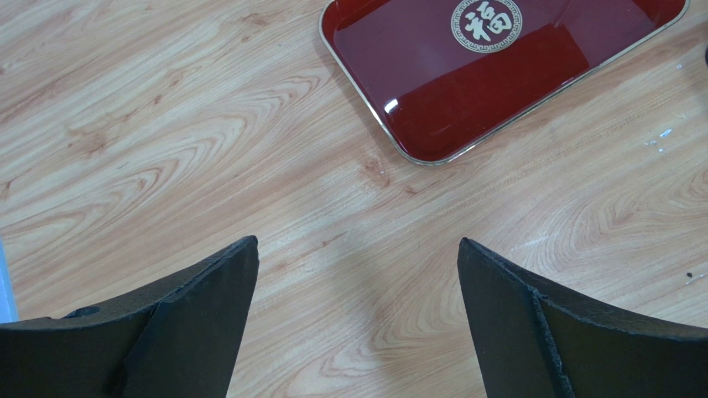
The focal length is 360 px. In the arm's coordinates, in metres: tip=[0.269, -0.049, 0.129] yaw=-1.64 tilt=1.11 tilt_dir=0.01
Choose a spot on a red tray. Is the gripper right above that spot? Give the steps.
Red tray: pixel (453, 64)
Where the gripper would land: (384, 265)
Error right in the image ≈ 0.057 m
Error up in the image ≈ 0.158 m
Image right, in the arm's axes = (cos(yaw), sin(yaw)) = (cos(-1.64), sin(-1.64)) = (-0.069, -0.998)
Image up, in the arm's axes = (-sin(yaw), cos(yaw)) = (0.998, -0.069)
Move = error right * image right + error up * image up = 0.057 * (-0.069, -0.998) + 0.158 * (0.998, -0.069) = (0.154, -0.068) m
Target = tip + move = (0.269, -0.049) + (0.154, -0.068) = (0.423, -0.117) m
Length of the move = sqrt(0.154^2 + (-0.068)^2) = 0.168 m
Lined up (within 0.02 m)? 0.168 >= 0.02, so no
